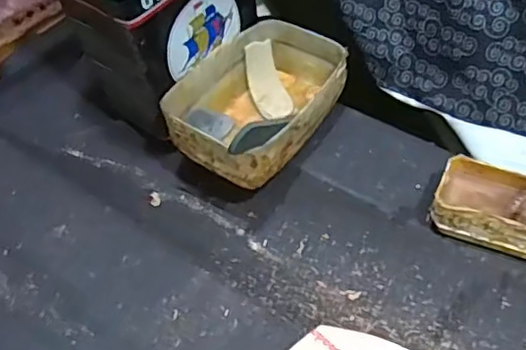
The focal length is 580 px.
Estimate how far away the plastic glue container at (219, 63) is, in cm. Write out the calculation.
Edges: (318, 34), (191, 160)
True span ≈ 18.0 cm
Apparent span = √((318 - 191)² + (160 - 34)²) = 179 px
Distance from the camera = focal length × true span / apparent span = 580 × 18.0 / 179 = 58.3 cm
